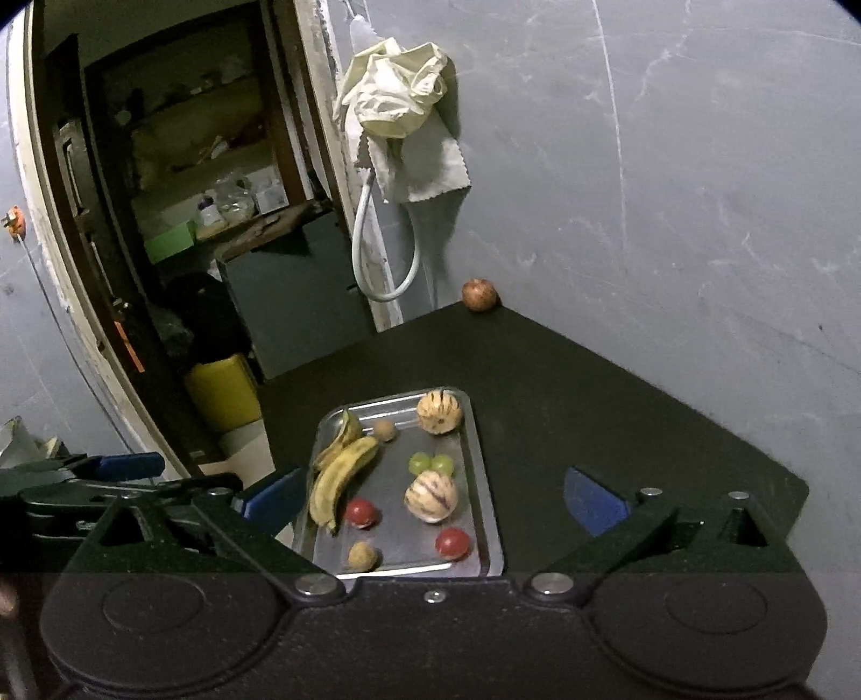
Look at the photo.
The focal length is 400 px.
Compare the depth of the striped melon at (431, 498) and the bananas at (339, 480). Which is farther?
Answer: the bananas
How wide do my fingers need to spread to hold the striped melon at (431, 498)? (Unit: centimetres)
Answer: approx. 4.9 cm
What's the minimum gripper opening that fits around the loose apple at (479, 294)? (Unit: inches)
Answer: approx. 2.4 in
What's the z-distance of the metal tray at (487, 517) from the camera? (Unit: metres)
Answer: approx. 0.367 m
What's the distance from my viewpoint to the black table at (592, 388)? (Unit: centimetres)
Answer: approx. 51.3 cm
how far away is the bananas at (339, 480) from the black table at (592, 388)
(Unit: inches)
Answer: approx. 13.5 in
